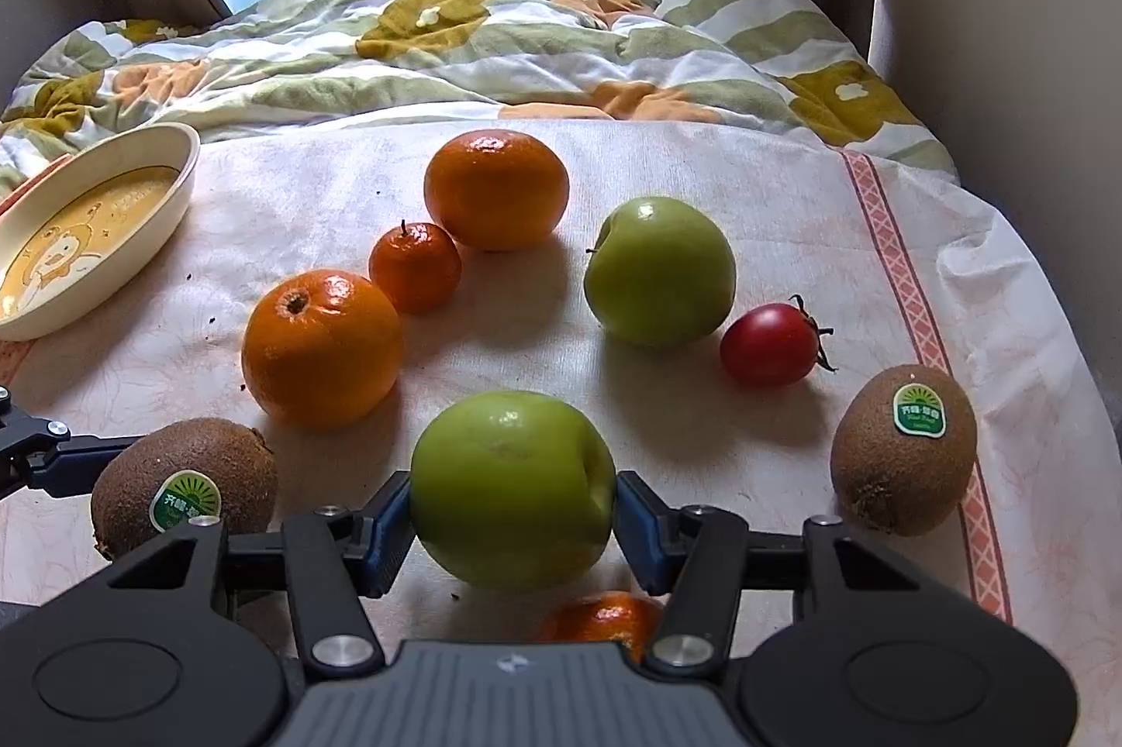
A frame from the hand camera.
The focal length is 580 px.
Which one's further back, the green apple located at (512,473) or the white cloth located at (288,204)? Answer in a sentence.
Between the green apple located at (512,473) and the white cloth located at (288,204), the object deeper in the scene is the white cloth.
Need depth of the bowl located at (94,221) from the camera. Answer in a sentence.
The bowl located at (94,221) has a depth from the camera of 31.3 cm.
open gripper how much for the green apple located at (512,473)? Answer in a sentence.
To fit around the green apple located at (512,473), the fingers should spread 4.4 cm.
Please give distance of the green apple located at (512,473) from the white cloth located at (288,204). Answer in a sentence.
The green apple located at (512,473) and the white cloth located at (288,204) are 24.6 cm apart.
